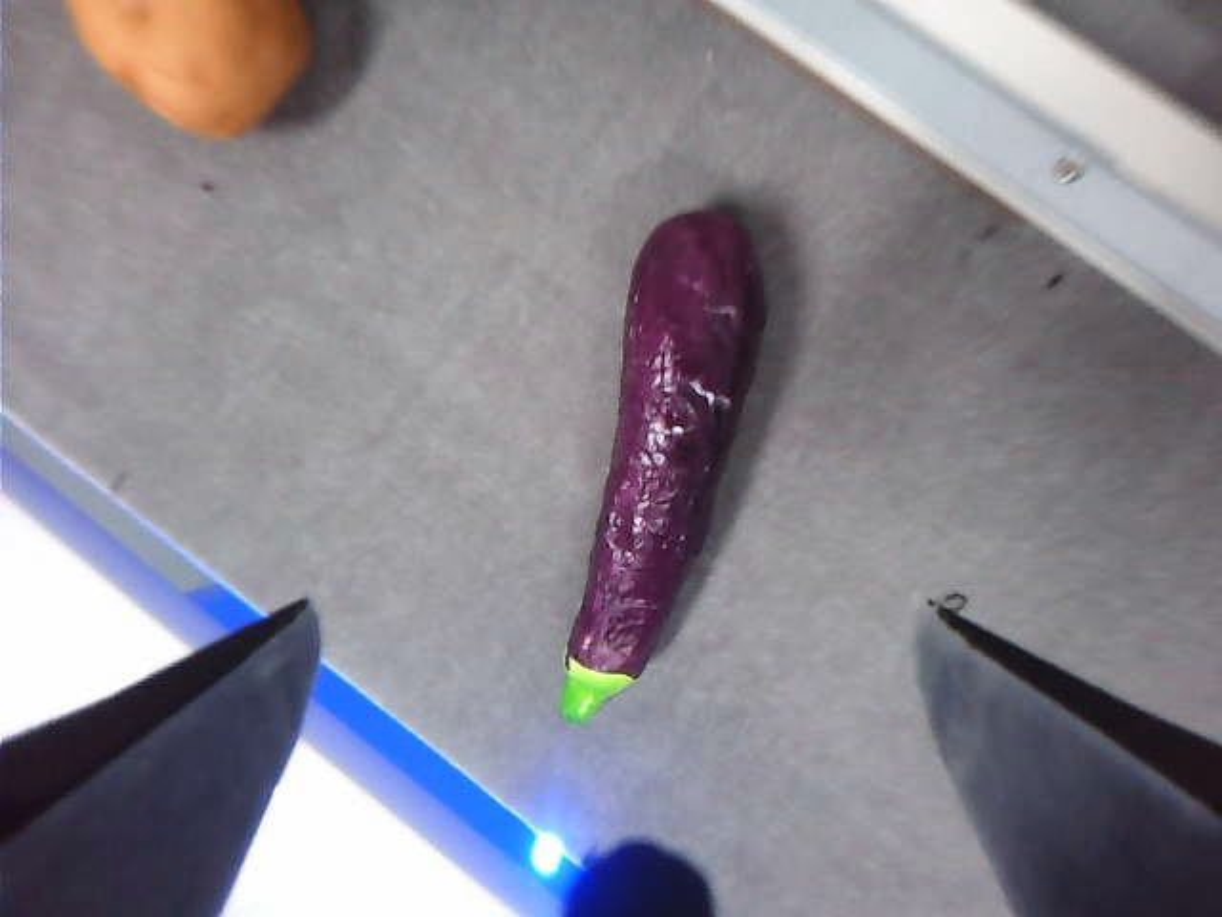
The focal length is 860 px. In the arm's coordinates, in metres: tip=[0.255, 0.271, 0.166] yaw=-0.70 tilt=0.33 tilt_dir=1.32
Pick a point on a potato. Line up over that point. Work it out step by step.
Potato: pixel (193, 56)
Going straight down, the gripper lands at: (685, 506)
Error right in the picture ≈ -0.140 m
Error up in the picture ≈ 0.129 m
Picture right, in the arm's axes = (cos(yaw), sin(yaw)) = (cos(-0.70), sin(-0.70)) = (0.765, -0.644)
Picture up, in the arm's axes = (-sin(yaw), cos(yaw)) = (0.644, 0.765)
Move = error right · picture right + error up · picture up = -0.140 · (0.765, -0.644) + 0.129 · (0.644, 0.765) = (-0.024, 0.189) m
New position = tip + move = (0.255, 0.271) + (-0.024, 0.189) = (0.231, 0.460) m
Length of the move = √((-0.024)² + 0.189²) = 0.191 m
Lined up before moving (within 0.02 m)? 0.191 ≥ 0.02, so no
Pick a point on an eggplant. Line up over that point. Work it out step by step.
Eggplant: pixel (669, 438)
Going straight down, the gripper lands at: (685, 506)
Error right in the picture ≈ -0.005 m
Error up in the picture ≈ 0.022 m
Picture right, in the arm's axes = (cos(yaw), sin(yaw)) = (cos(-0.70), sin(-0.70)) = (0.765, -0.644)
Picture up, in the arm's axes = (-sin(yaw), cos(yaw)) = (0.644, 0.765)
Move = error right · picture right + error up · picture up = -0.005 · (0.765, -0.644) + 0.022 · (0.644, 0.765) = (0.010, 0.020) m
New position = tip + move = (0.255, 0.271) + (0.010, 0.020) = (0.265, 0.291) m
Length of the move = √(0.010² + 0.020²) = 0.022 m
Lined up before moving (within 0.02 m)? 0.022 ≥ 0.02, so no
